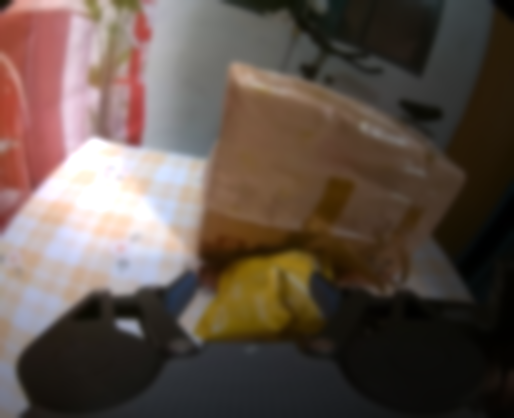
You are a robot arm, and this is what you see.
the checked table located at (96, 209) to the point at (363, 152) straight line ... 35cm
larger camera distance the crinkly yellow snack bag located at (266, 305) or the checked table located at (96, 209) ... the checked table
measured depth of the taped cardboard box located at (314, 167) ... 20cm
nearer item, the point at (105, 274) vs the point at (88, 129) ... the point at (105, 274)
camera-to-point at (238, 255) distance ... 28cm
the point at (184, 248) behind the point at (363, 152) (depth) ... 11cm
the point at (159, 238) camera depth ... 30cm
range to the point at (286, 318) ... 18cm
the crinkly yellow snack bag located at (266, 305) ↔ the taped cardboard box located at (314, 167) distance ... 12cm
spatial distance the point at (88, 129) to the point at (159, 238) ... 41cm
